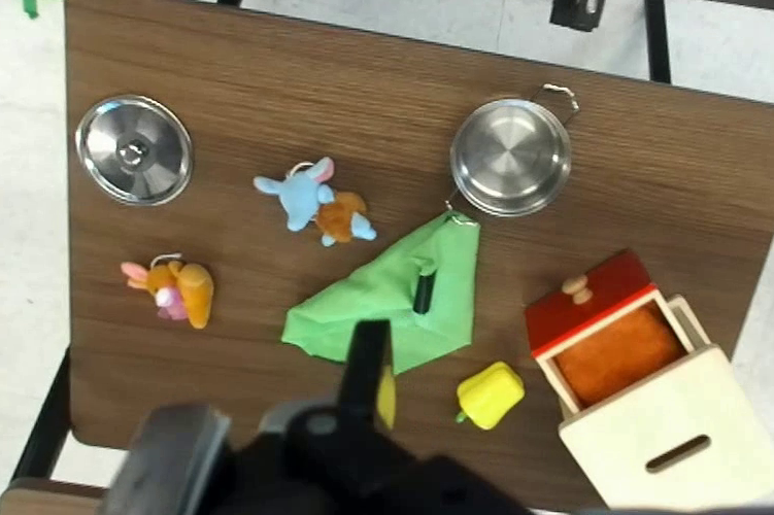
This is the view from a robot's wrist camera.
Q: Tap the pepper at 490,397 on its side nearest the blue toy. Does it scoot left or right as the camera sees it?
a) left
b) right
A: b) right
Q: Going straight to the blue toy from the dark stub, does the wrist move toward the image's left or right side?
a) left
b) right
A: a) left
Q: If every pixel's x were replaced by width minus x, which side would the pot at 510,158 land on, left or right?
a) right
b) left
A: b) left
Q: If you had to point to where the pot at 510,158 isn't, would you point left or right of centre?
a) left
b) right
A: a) left
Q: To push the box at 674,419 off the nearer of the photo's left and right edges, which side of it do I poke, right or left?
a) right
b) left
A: b) left
